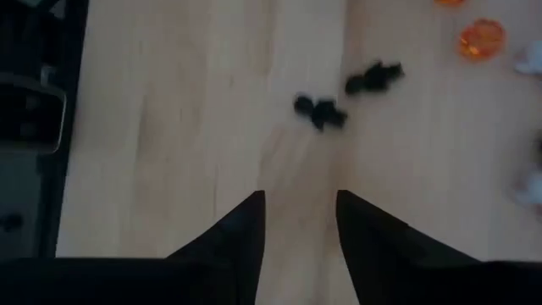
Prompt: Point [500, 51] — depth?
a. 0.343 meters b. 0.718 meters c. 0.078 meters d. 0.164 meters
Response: d

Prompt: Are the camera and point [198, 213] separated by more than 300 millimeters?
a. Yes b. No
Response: b

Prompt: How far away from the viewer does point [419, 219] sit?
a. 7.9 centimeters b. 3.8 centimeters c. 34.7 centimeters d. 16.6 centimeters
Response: d

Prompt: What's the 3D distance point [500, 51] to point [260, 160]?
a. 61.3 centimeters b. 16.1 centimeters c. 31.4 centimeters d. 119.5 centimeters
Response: b

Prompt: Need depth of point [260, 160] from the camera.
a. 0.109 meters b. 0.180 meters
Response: b

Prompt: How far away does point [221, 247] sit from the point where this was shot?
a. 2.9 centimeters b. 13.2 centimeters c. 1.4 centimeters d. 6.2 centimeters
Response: d

